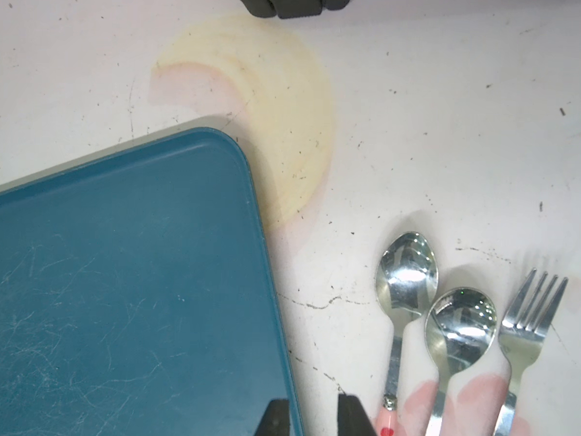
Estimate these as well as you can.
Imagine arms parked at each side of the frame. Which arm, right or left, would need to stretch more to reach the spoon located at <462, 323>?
left
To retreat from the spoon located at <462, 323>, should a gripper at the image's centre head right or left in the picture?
left
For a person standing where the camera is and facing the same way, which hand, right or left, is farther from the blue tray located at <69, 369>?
right
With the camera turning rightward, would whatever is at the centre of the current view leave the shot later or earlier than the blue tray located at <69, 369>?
later
